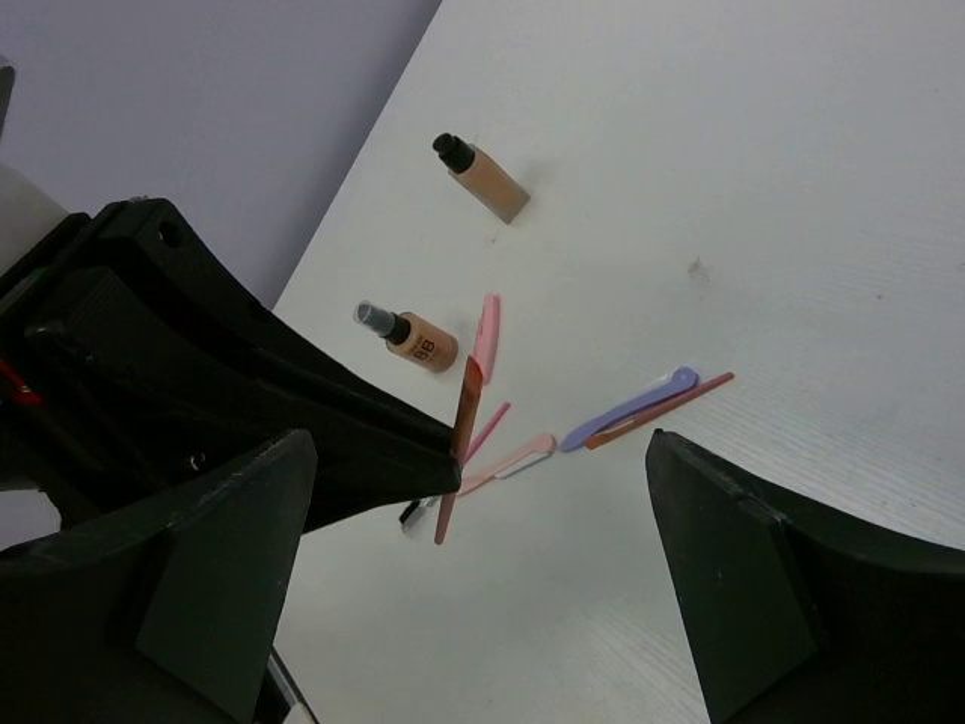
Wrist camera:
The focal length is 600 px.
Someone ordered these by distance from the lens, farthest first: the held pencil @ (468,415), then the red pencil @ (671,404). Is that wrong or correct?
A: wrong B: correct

A

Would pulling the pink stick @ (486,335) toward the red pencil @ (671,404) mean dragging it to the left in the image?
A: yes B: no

B

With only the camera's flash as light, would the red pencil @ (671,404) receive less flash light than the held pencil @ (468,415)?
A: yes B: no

A

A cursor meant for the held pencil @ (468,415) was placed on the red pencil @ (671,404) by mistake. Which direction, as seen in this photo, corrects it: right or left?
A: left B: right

A

